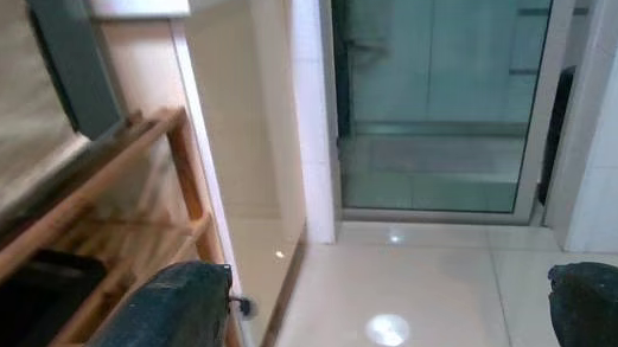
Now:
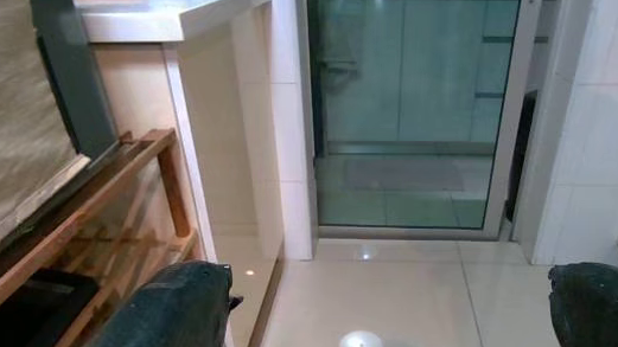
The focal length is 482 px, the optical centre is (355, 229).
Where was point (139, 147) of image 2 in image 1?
[145, 127]
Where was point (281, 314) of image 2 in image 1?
[303, 298]
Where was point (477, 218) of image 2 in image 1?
[507, 202]
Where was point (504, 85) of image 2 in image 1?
[539, 61]
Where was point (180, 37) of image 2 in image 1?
[187, 10]
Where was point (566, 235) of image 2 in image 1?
[603, 220]
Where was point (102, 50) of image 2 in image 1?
[111, 26]
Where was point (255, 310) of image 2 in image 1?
[275, 294]
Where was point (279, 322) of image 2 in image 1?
[300, 306]
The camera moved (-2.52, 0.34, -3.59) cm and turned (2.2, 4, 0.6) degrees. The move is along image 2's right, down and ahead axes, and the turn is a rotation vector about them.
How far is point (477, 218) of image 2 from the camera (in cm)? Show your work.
In image 1: (507, 202)
Lens distortion: small
Without the rotation = (507, 202) rotated by (-2.2, -4, -0.6) degrees = (470, 219)
Disparity in x = 470 − 477 = -7 px, too small to triangulate
Depth by eye ≈ 148.6 cm
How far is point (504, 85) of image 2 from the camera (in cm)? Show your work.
In image 1: (539, 61)
Lens distortion: small
Without the rotation = (539, 61) rotated by (-2.2, -4, -0.6) degrees = (498, 83)
Disparity in x = 498 − 504 = -6 px, too small to triangulate
Depth by eye ≈ 128.6 cm
